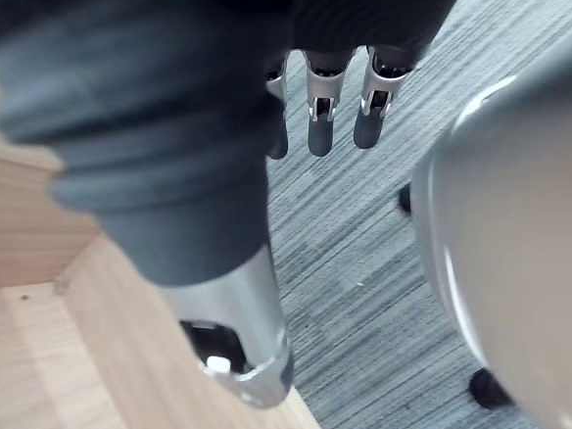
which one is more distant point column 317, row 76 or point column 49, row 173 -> point column 49, row 173
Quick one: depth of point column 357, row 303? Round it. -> 58 cm
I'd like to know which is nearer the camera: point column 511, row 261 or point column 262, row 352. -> point column 262, row 352
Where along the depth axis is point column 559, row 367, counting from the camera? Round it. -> 10 cm
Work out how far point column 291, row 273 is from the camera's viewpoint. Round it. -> 63 cm
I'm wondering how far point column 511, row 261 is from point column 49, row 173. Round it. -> 61 cm
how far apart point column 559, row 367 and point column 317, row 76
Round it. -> 15 cm
